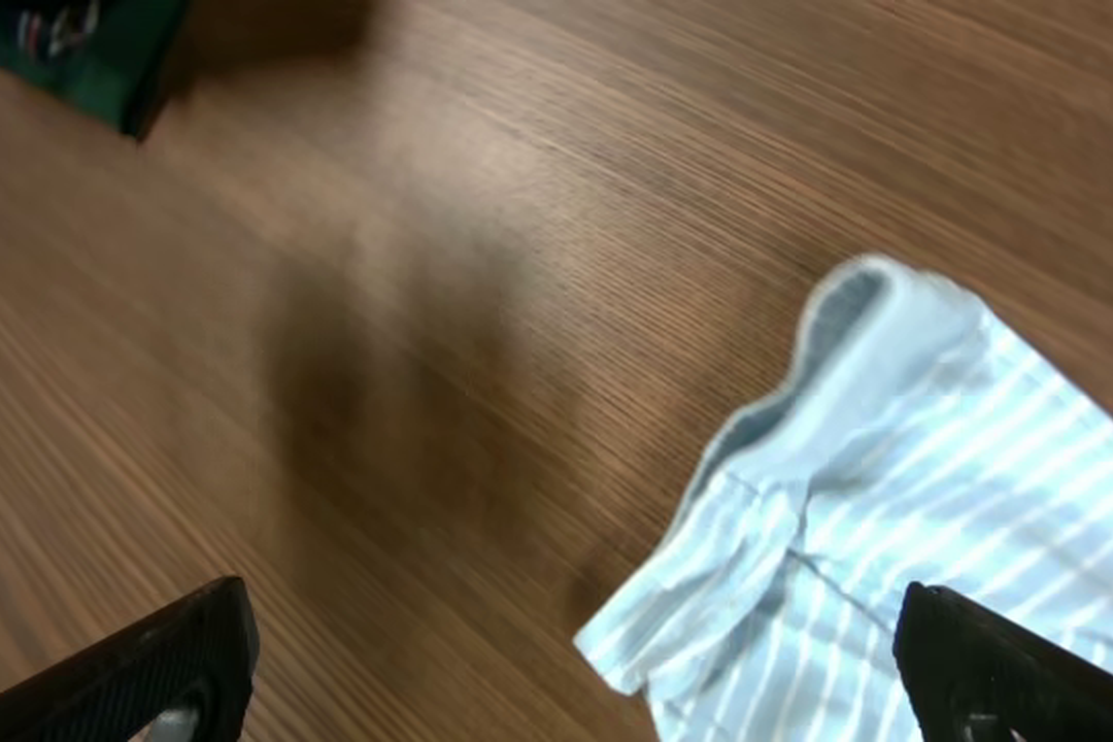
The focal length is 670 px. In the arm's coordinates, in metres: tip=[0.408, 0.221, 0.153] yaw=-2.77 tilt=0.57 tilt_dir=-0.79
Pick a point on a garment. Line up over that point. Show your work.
Garment: at (930, 466)
Spot straight below the gripper: (695, 505)
Gap right in the picture ~ 0.080 m
Gap up in the picture ~ 0.013 m
Picture right, in the arm's axes = (cos(yaw), sin(yaw)) = (cos(-2.77), sin(-2.77)) = (-0.932, -0.363)
Picture up, in the arm's axes = (-sin(yaw), cos(yaw)) = (0.363, -0.932)
Move = gap right * picture right + gap up * picture up = 0.080 * (-0.932, -0.363) + 0.013 * (0.363, -0.932) = (-0.070, -0.041) m
Goal = tip + move = (0.408, 0.221) + (-0.070, -0.041) = (0.338, 0.180) m
Length of the move = sqrt((-0.070)**2 + (-0.041)**2) = 0.081 m
Lined up before the move (within 0.02 m)? 0.081 >= 0.02, so no
